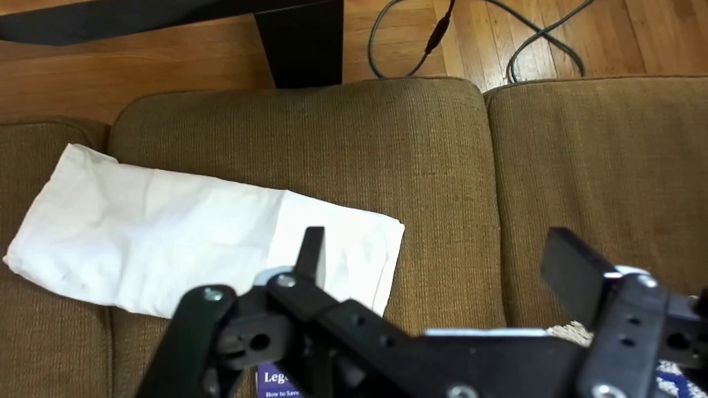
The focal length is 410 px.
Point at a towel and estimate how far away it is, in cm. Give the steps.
Location: (182, 231)
Endpoints: (27, 211), (390, 290)
Size in the image = √((390 − 27)² + (290 − 211)²) = 371 px
True size ≈ 45.9 cm
Depth = focal length × true size ÷ size in the image = 410 × 45.9 ÷ 371 = 50.7 cm
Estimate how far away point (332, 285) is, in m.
0.502
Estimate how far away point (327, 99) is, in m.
0.568
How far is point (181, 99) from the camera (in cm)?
56.9
